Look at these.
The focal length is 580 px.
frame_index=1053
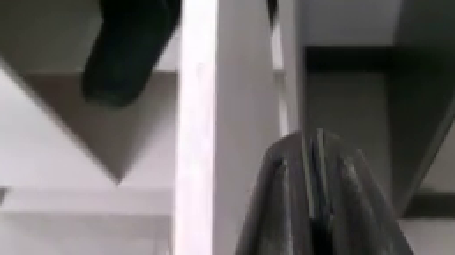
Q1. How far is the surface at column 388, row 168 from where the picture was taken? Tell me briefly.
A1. About 104.0 cm.

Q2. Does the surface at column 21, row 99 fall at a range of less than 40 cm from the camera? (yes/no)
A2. no

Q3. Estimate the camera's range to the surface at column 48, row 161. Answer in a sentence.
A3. The camera is 86.2 cm from the surface at column 48, row 161.

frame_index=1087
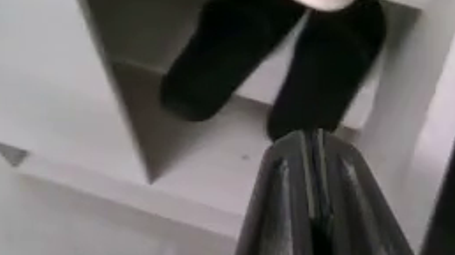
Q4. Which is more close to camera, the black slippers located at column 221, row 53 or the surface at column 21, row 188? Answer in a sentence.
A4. It's the black slippers located at column 221, row 53.

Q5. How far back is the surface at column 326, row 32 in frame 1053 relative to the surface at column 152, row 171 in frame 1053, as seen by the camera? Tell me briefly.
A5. Estimated 17.4 cm.

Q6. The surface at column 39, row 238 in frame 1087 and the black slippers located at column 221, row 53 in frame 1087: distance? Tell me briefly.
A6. Around 53.1 cm.

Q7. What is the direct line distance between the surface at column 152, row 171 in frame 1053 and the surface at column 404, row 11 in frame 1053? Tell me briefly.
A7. Close to 46.6 cm.

